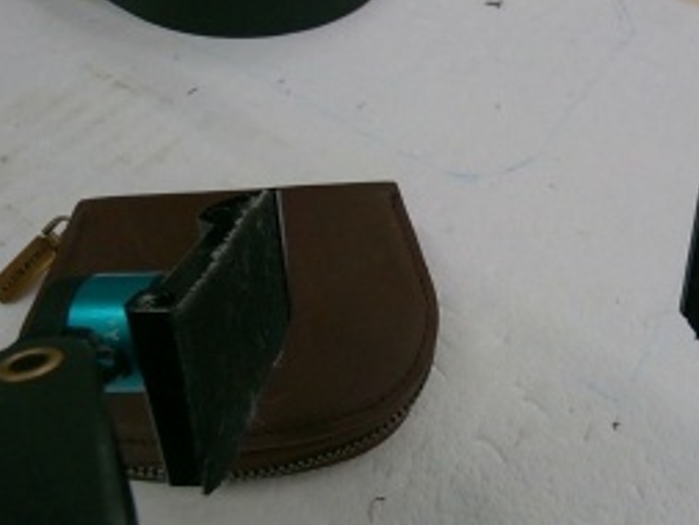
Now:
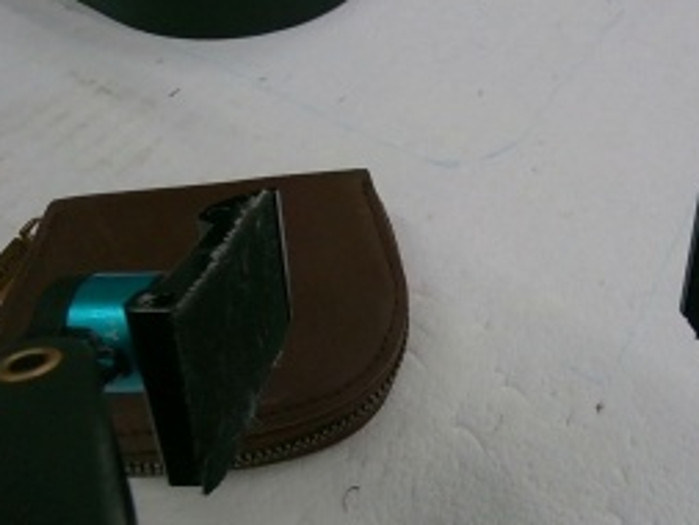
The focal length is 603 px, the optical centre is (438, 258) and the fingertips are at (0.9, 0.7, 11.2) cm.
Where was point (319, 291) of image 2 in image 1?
[351, 304]
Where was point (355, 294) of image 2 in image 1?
[387, 308]
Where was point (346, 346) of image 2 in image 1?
[380, 361]
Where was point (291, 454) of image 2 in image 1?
[319, 464]
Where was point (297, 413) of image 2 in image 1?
[331, 425]
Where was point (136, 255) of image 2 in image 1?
[166, 259]
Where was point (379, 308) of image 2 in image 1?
[411, 323]
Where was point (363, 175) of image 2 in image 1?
[391, 188]
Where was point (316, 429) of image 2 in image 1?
[347, 441]
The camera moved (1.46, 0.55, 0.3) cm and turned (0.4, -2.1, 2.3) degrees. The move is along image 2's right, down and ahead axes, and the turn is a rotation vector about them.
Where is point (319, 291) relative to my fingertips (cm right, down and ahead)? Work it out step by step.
Same point in image 1: (351, 304)
Lens distortion: small
With the camera's turn undone = (351, 304) rotated by (-0.4, 2.1, -2.3) degrees = (375, 311)
Parallax in x = 375 - 319 = 56 px
Pixels from centre = 375 - 438 = -63 px
Depth = (focal length * move right - pixels from centre * move ahead) / parallax = (603 * 1.46 - (-63) * 0.3) / 56 = (880.38 - (-18.9)) / 56 = 899.28 / 56 = 16.1 cm
Right of the camera = (x - centre x) * depth / focal length = (319 - 438) * 16.1 / 603 = -3.2 cm
Down from the camera = (y - centre y) * depth / focal length = (291 - 258) * 16.1 / 603 = 0.9 cm
Offset = (right, down, depth) - fingertips = (-3.2, 0.9, 16.1) - (0.9, 0.7, 11.2) = (-4.1, 0.2, 4.9) cm
Between the fingers? no
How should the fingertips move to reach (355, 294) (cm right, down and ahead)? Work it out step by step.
Same point in image 1: (387, 308)
Lens distortion: small
With the camera's turn undone = (387, 308) rotated by (-0.4, 2.1, -2.3) degrees = (411, 314)
Parallax in x = 411 - 355 = 56 px
Pixels from centre = 411 - 438 = -27 px
Depth = (focal length * move right - pixels from centre * move ahead) / parallax = (603 * 1.46 - (-27) * 0.3) / 56 = (880.38 - (-8.1)) / 56 = 888.48 / 56 = 15.9 cm
Right of the camera = (x - centre x) * depth / focal length = (355 - 438) * 15.9 / 603 = -2.2 cm
Down from the camera = (y - centre y) * depth / focal length = (294 - 258) * 15.9 / 603 = 0.9 cm
Offset = (right, down, depth) - fingertips = (-2.2, 0.9, 15.9) - (0.9, 0.7, 11.2) = (-3.1, 0.2, 4.7) cm
Between the fingers? no
